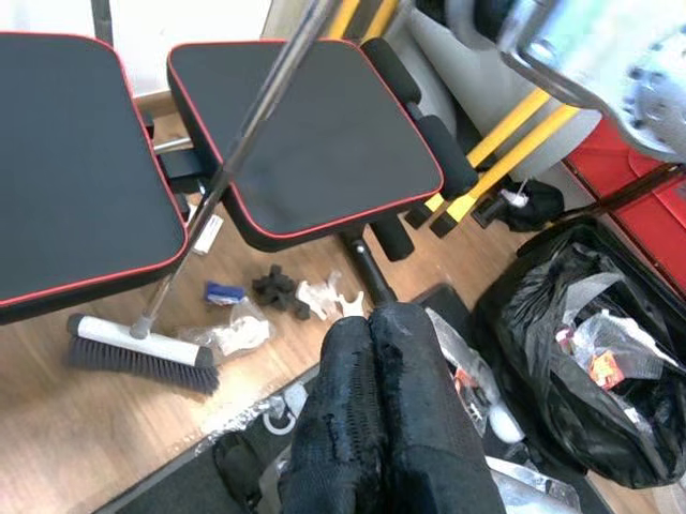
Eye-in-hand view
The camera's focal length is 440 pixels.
farther item, pixel x=182, y=451 vs pixel x=507, y=254: Pixel x=507, y=254
distance camera to pixel x=38, y=418: 66.3 cm
pixel x=13, y=463 camera range: 62.8 cm
distance camera to pixel x=204, y=402: 77.1 cm
pixel x=512, y=48 depth from viewpoint: 22.9 cm
pixel x=588, y=85 z-depth: 20.6 cm
